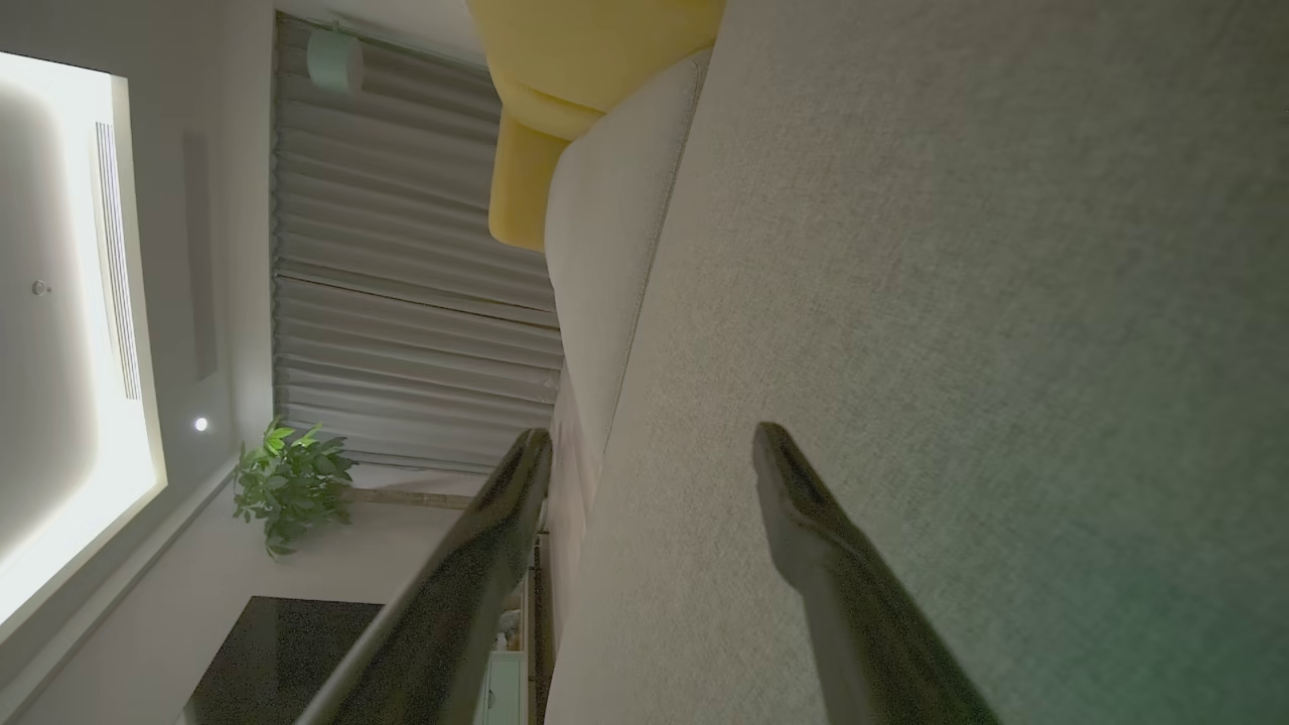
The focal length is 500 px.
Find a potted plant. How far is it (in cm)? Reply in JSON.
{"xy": [293, 479], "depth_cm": 304.9}
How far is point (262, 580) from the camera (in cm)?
279.9
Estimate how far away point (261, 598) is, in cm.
261.8
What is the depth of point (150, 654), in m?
2.260
